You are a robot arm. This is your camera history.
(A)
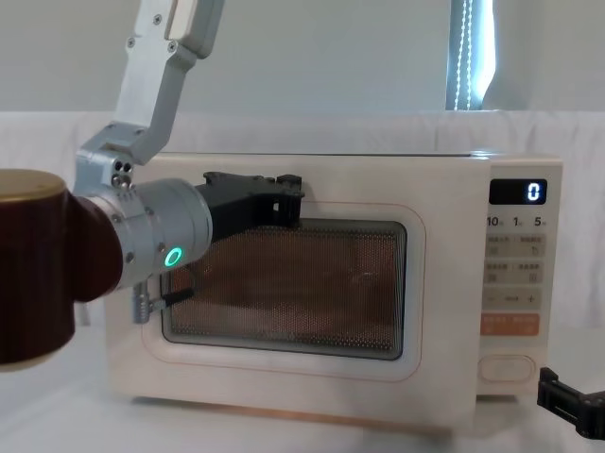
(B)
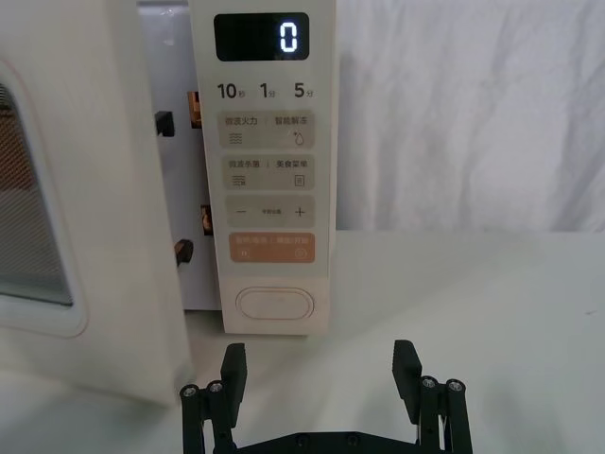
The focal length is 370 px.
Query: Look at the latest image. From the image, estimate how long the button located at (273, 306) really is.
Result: Around 5.8 centimeters long.
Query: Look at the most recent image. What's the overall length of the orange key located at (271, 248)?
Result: I'd put the orange key located at (271, 248) at 5.9 centimeters.
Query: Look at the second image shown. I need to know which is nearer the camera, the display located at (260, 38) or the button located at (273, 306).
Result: The closer one is the display.
